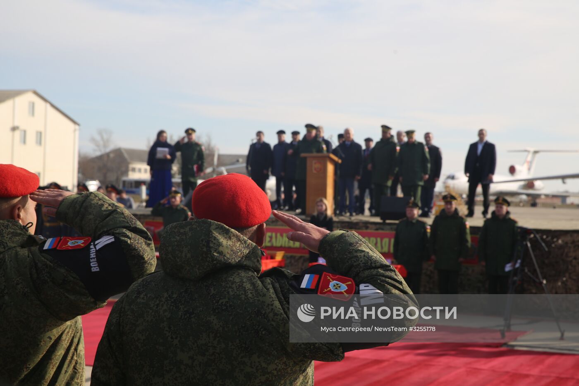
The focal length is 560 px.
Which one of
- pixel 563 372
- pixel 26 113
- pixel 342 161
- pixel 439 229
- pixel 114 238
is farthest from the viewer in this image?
pixel 26 113

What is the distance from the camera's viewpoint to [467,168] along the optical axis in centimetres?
1138

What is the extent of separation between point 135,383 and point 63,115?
53.8 metres

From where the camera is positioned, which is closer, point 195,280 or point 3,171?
point 195,280

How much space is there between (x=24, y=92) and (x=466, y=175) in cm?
4513

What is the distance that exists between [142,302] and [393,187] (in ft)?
36.0

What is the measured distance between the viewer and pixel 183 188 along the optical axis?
13625 mm

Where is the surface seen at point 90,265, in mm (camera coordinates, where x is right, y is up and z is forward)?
(-686, -249, 1919)

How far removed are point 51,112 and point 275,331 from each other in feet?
174

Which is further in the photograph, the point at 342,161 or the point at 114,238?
the point at 342,161

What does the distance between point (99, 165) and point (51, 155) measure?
90.0ft

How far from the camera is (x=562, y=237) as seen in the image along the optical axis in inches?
339

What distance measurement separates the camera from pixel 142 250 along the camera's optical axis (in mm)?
1993

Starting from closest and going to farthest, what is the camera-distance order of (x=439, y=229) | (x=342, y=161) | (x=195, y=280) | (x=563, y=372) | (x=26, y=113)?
(x=195, y=280)
(x=563, y=372)
(x=439, y=229)
(x=342, y=161)
(x=26, y=113)

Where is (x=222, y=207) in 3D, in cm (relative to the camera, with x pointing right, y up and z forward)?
(-21, -4, 171)

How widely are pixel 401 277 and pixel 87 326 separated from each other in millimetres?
6496

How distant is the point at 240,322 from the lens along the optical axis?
159 cm

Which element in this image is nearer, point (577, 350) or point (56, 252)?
point (56, 252)

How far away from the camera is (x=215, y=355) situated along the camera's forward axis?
5.27ft

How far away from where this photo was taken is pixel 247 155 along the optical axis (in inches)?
544

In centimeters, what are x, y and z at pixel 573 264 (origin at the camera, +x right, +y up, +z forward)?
(434, -110, 851)

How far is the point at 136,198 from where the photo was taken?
179ft

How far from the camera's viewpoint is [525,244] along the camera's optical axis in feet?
25.6
